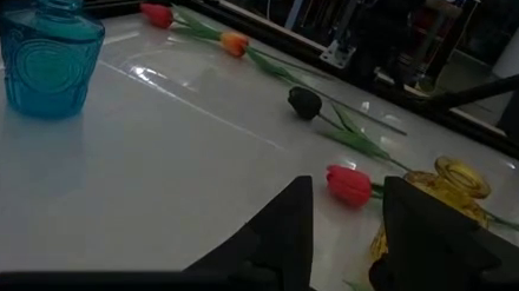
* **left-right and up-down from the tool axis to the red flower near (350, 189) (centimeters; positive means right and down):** (+2.3, +12.4)
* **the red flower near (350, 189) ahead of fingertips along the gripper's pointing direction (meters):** 0.230
